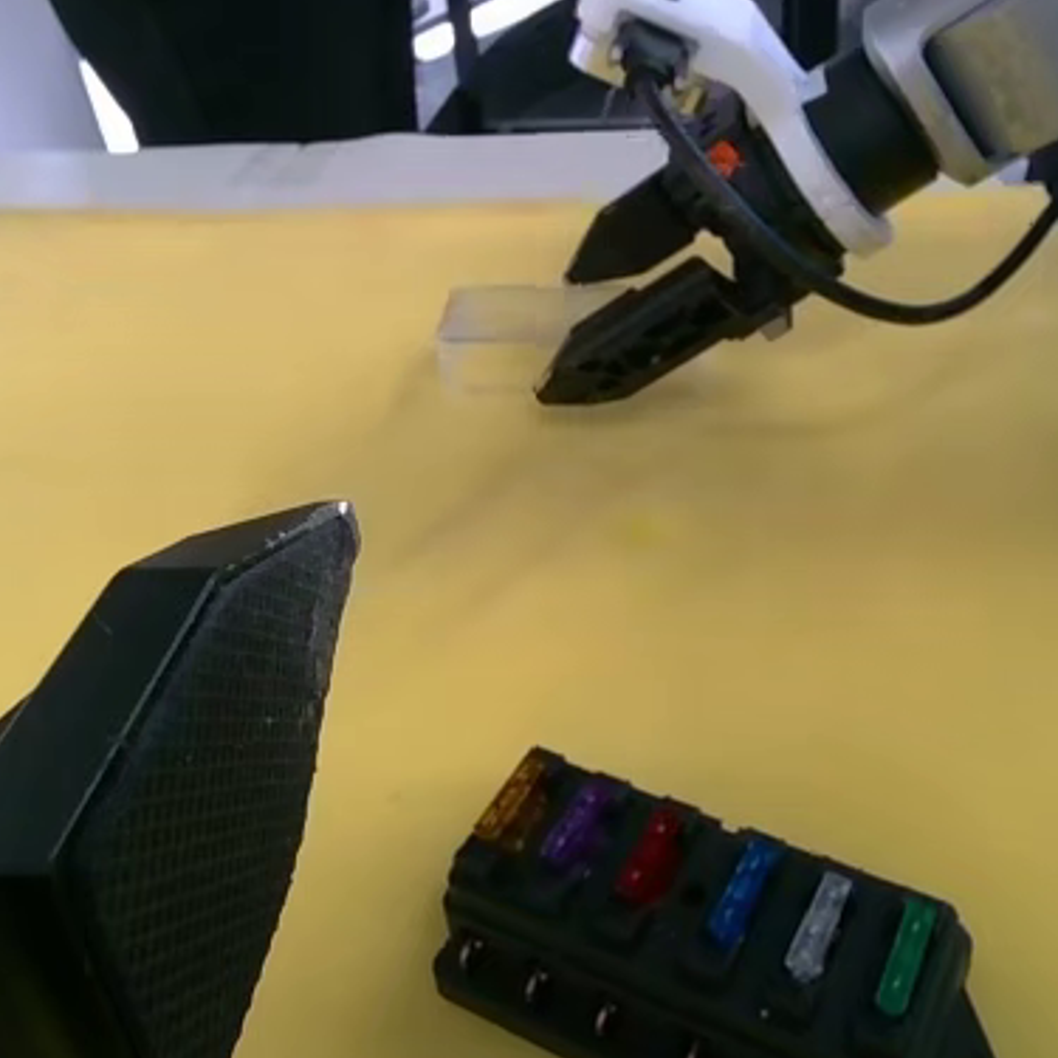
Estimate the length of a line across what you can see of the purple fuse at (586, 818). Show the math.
True span ≈ 2.1 cm
Edges: (553, 866), (611, 783)
Span in the image = √((611 - 553)² + (866 - 783)²) = 101 px
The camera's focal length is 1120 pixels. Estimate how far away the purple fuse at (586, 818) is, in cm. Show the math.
Distance from the camera = focal length × true span / span in the image = 1120 × 2.1 / 101 = 23.3 cm
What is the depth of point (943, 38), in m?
0.30
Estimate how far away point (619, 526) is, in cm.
33.5
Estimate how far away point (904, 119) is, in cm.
31.5
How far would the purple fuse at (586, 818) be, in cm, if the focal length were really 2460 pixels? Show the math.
Distance from the camera = focal length × true span / span in the image = 2460 × 2.1 / 101 = 51.1 cm
